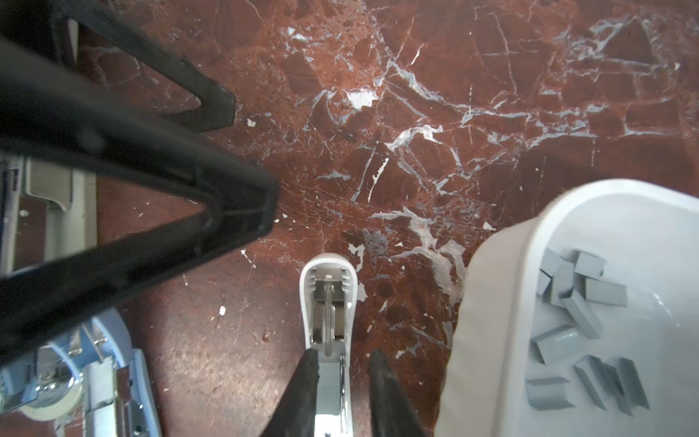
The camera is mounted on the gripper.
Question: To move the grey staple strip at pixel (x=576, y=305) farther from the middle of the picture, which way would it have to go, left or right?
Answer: Right

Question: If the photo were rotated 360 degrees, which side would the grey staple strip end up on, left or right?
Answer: Right

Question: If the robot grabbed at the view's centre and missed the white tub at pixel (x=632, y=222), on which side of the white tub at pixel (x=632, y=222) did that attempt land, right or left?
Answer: Left

